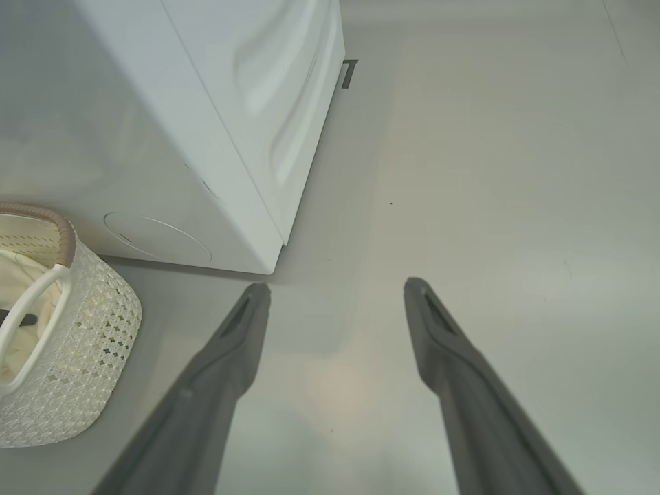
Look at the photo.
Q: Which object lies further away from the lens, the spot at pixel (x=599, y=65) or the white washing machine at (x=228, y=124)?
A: spot at pixel (x=599, y=65)
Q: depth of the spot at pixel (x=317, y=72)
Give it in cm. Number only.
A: 44.7
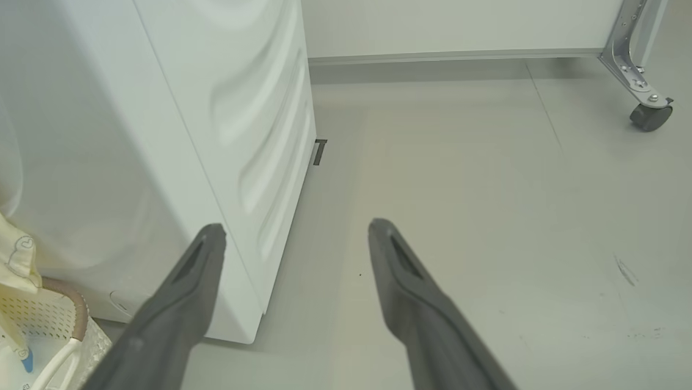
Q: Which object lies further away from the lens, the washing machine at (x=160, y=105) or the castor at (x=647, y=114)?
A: castor
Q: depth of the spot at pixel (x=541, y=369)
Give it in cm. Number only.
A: 44.1
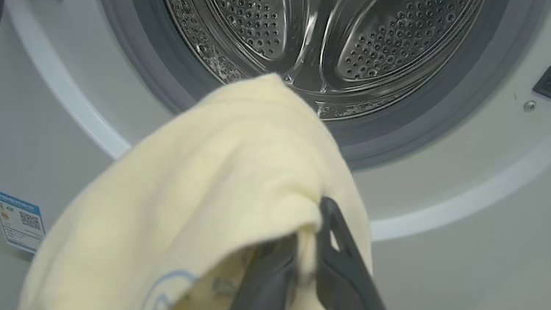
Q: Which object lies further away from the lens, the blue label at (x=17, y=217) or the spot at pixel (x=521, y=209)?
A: blue label at (x=17, y=217)
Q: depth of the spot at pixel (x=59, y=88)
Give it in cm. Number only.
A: 33.0
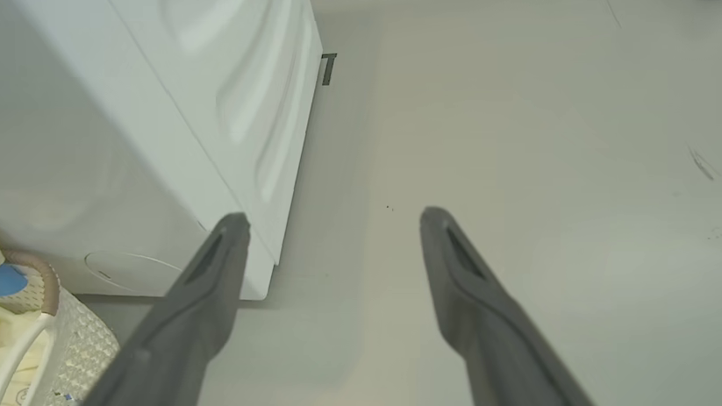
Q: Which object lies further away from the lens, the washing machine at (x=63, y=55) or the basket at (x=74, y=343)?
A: basket
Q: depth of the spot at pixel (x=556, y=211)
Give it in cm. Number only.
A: 48.7
